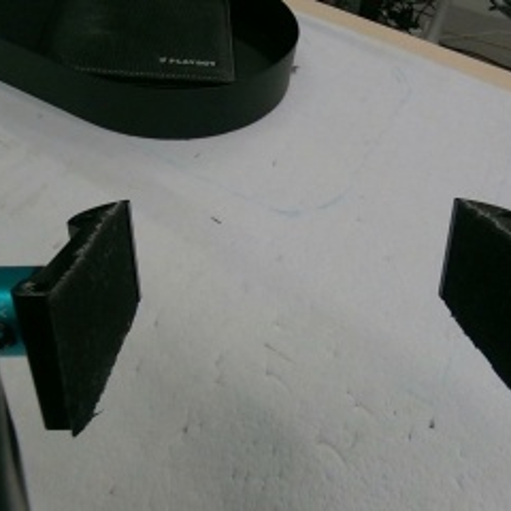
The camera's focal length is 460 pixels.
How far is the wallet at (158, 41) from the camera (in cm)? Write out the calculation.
True size ≈ 10.5 cm
Edge pixels: (50, 41), (231, 41)
Size in pixels = 231 - 50 = 181 px
Distance = focal length · true size / size in pixels = 460 · 10.5 / 181 = 26.7 cm
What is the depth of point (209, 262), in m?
0.196
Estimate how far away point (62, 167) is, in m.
0.222
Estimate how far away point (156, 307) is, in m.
0.179
